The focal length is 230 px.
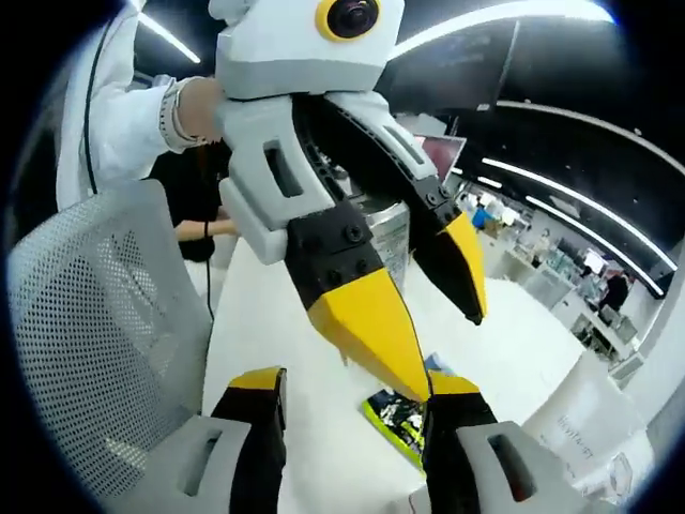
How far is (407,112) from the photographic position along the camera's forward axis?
61.4cm

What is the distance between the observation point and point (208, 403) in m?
0.146

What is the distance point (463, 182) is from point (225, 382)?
5.400m

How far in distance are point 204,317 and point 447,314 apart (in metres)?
0.434

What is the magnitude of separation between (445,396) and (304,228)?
80 millimetres

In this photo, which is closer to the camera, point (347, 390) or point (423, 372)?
point (423, 372)

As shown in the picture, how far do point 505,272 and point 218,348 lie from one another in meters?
2.686

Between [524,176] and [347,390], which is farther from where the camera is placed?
[524,176]

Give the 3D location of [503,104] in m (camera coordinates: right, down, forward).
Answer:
(2.036, -2.266, 2.012)

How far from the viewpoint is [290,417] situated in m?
0.170

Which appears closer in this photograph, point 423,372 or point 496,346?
point 423,372

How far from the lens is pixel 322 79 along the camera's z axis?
0.235 feet

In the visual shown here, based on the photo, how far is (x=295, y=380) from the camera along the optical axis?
21.0cm

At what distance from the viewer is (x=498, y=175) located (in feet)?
13.010

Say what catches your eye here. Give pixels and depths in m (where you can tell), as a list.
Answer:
- white bench [310, 375]: 0.223 m
- clear container [620, 474]

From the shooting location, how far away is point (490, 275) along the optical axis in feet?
7.593

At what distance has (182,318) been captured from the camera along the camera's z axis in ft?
0.586

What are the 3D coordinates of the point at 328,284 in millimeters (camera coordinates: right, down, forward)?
(-7, 4, 57)
